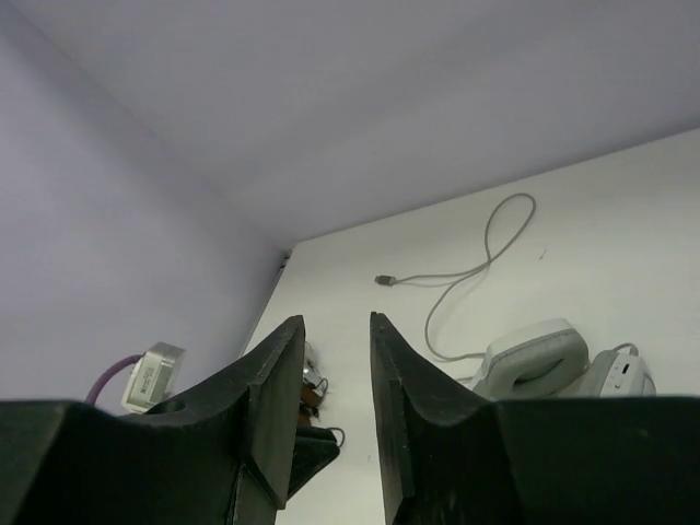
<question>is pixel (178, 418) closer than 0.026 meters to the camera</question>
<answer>no</answer>
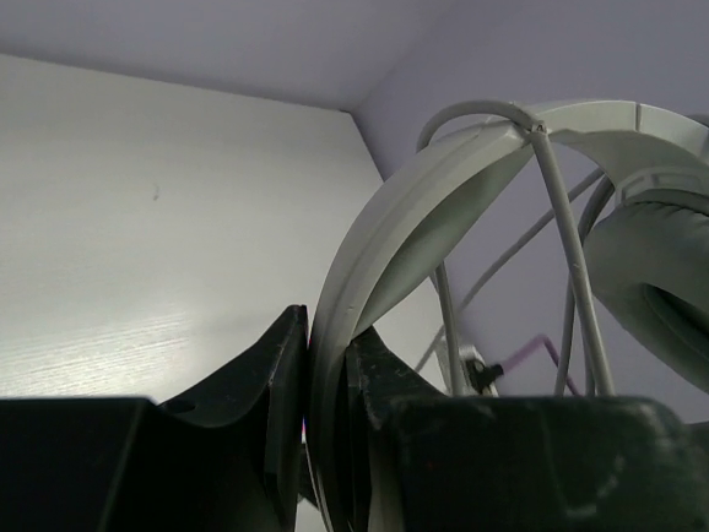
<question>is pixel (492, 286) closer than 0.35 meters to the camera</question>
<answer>no</answer>
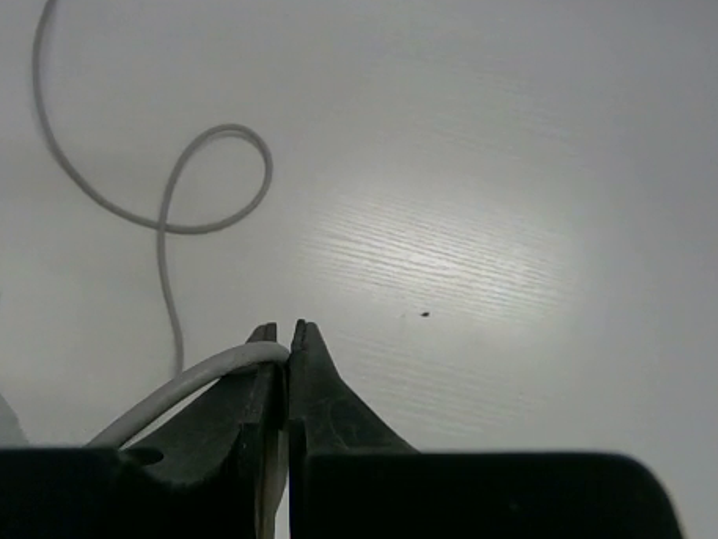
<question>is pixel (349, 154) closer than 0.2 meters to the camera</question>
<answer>no</answer>
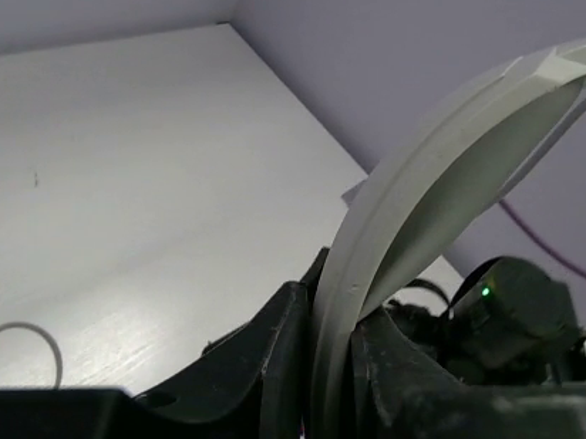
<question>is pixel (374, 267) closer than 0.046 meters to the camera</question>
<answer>no</answer>
